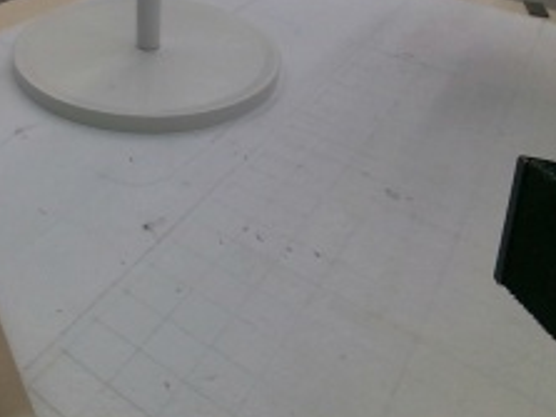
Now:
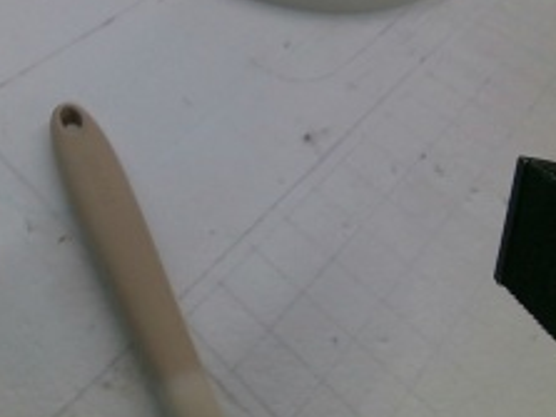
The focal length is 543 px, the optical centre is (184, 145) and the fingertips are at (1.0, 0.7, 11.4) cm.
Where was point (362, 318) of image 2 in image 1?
[192, 363]
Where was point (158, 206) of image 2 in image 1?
[10, 295]
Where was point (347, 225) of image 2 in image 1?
[180, 290]
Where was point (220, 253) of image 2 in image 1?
[65, 326]
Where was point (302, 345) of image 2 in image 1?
[137, 393]
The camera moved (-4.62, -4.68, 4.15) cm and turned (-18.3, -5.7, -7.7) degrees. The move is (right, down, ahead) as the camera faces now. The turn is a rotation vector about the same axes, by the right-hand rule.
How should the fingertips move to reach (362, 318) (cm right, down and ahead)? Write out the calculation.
Match in image 1: (192, 363)
Lens distortion: small
Without the rotation = (192, 363) rotated by (18.3, 5.7, 7.7) degrees = (228, 182)
Disparity in y = 182 - 318 = -136 px
Pixels from centre = 182 - 145 = 37 px
Depth = (focal length * move down - pixels from centre * move ahead) / disparity = (543 * (-4.68) - 37 * 4.15) / (-136) = (-2541.24 - 153.55) / (-136) = -2694.79 / (-136) = 19.8 cm
Right of the camera = (x - centre x) * depth / focal length = (362 - 184) * 19.8 / 543 = 6.5 cm
Down from the camera = (y - centre y) * depth / focal length = (318 - 145) * 19.8 / 543 = 6.3 cm
Offset = (right, down, depth) - fingertips = (6.5, 6.3, 19.8) - (1.0, 0.7, 11.4) = (5.5, 5.6, 8.4) cm
Between the fingers? no
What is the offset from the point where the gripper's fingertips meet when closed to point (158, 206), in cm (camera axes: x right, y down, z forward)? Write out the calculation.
Match in image 1: (10, 295)
Lens distortion: small
Without the rotation = (10, 295) rotated by (18.3, 5.7, 7.7) degrees = (66, 97)
Disparity in y = 97 - 206 = -109 px
Pixels from centre = 97 - 145 = -48 px
Depth = (focal length * move down - pixels from centre * move ahead) / disparity = (543 * (-4.68) - (-48) * 4.15) / (-109) = (-2541.24 - (-199.2)) / (-109) = -2342.04 / (-109) = 21.5 cm
Right of the camera = (x - centre x) * depth / focal length = (158 - 184) * 21.5 / 543 = -1.0 cm
Down from the camera = (y - centre y) * depth / focal length = (206 - 145) * 21.5 / 543 = 2.4 cm
Offset = (right, down, depth) - fingertips = (-1.0, 2.4, 21.5) - (1.0, 0.7, 11.4) = (-2.0, 1.7, 10.1) cm
Between the fingers? no
